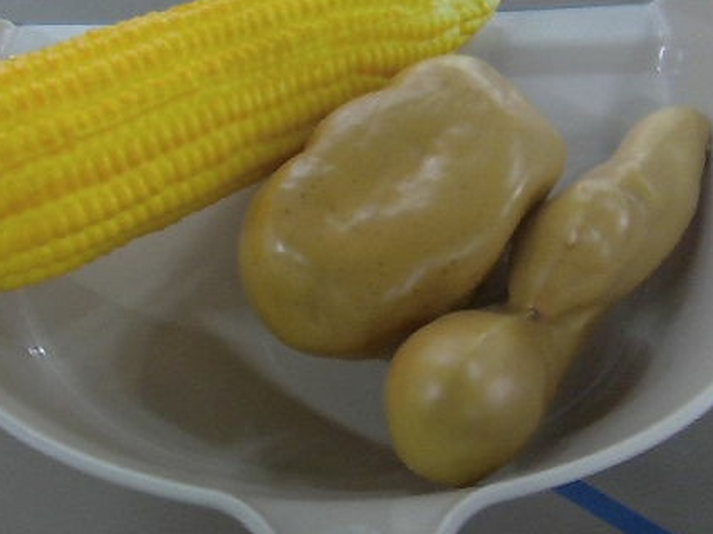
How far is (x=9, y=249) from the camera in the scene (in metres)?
0.169

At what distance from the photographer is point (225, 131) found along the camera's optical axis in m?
0.187

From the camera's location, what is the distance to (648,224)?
18.5 cm

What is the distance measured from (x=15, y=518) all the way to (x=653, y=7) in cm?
29.4

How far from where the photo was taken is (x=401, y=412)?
0.165m

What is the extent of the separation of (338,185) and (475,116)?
0.035 meters

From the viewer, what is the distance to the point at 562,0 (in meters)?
0.467

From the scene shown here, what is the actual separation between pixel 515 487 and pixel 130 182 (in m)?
0.107

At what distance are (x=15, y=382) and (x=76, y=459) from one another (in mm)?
32

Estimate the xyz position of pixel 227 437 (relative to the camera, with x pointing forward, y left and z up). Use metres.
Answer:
(0.199, 0.033, -0.044)

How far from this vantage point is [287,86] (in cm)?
19.1

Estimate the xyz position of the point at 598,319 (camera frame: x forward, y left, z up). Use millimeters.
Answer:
(189, -57, -13)

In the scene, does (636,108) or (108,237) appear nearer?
(108,237)

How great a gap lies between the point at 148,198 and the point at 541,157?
0.300 feet

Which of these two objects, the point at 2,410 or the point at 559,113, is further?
the point at 559,113

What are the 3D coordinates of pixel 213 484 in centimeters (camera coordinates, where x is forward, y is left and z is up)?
(17.8, 3.3, -5.0)

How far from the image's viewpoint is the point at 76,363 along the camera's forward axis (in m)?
0.195

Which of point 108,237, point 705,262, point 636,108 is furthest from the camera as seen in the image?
point 636,108

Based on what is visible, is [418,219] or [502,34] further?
[502,34]

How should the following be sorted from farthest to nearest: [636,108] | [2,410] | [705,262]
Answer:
[636,108] → [705,262] → [2,410]

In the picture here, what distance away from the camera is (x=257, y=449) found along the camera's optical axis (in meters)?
0.197

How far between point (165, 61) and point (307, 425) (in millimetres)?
97

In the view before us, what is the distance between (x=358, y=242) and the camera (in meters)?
0.171
